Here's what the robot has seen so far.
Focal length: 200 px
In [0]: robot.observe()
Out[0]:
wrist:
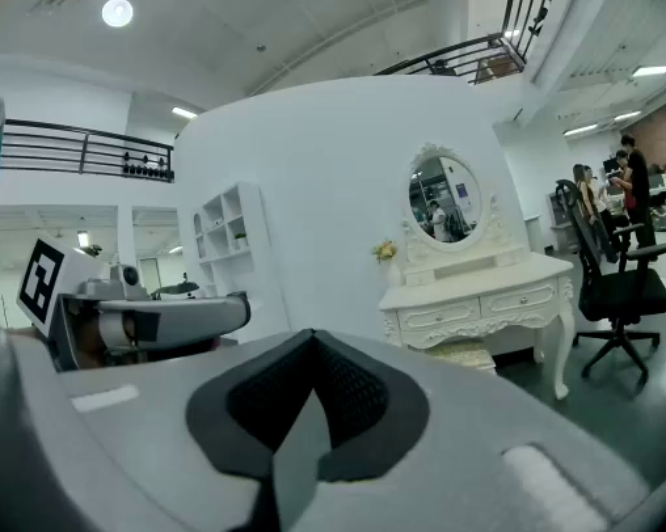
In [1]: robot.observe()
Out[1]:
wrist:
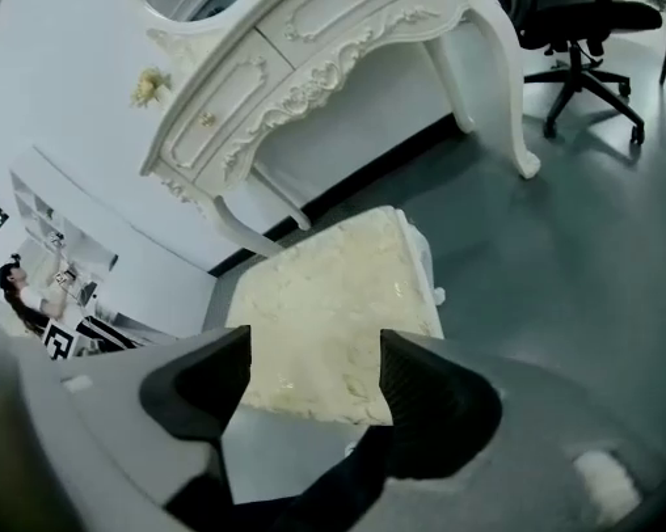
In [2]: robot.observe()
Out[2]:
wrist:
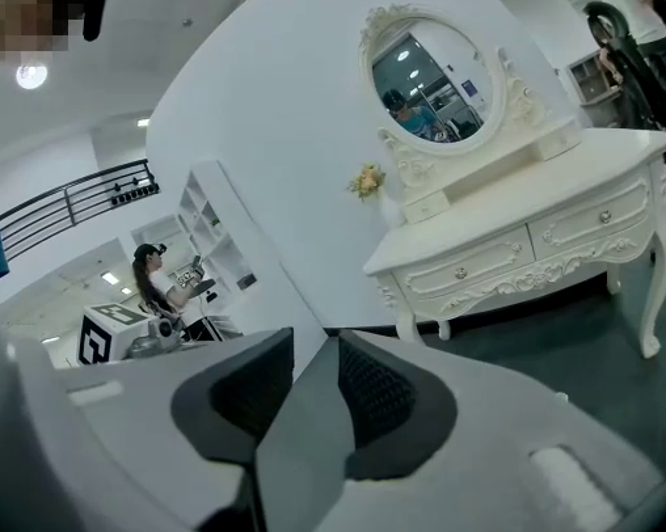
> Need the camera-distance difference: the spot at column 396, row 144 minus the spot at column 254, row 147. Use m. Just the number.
-0.38
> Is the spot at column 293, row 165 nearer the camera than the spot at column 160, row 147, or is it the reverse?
spot at column 293, row 165
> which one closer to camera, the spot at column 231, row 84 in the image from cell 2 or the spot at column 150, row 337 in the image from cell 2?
spot at column 150, row 337 in the image from cell 2
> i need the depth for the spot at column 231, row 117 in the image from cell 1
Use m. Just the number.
0.32
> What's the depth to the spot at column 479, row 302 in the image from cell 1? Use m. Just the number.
0.52
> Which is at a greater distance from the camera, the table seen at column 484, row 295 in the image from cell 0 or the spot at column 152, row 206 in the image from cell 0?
spot at column 152, row 206 in the image from cell 0
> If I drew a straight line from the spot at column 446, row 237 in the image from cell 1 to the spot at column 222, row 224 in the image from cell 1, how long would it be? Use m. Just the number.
0.75
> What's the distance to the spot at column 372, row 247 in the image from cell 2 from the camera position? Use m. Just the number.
1.10
